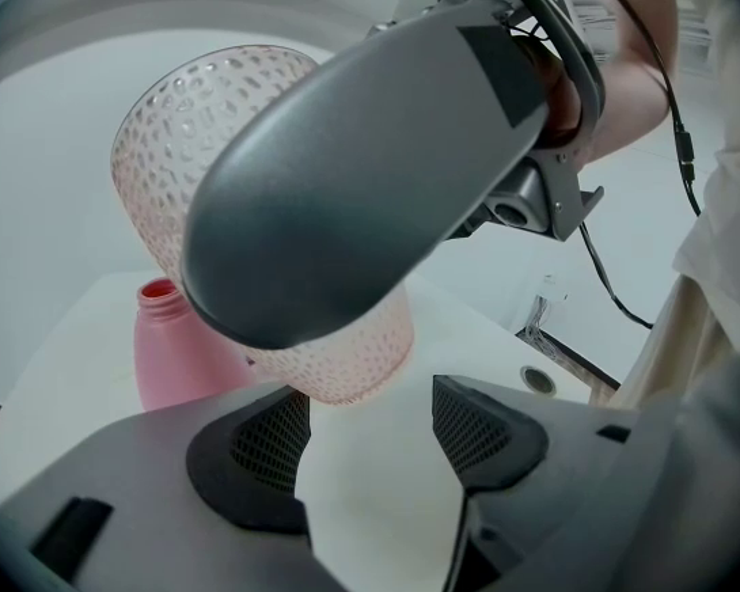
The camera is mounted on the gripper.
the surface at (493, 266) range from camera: 110.0 centimetres
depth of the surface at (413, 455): 16.6 centimetres
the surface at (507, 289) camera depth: 134.8 centimetres
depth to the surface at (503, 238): 102.8 centimetres
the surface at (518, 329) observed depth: 187.8 centimetres
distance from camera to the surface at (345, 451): 16.1 centimetres
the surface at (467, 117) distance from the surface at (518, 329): 243.2 centimetres
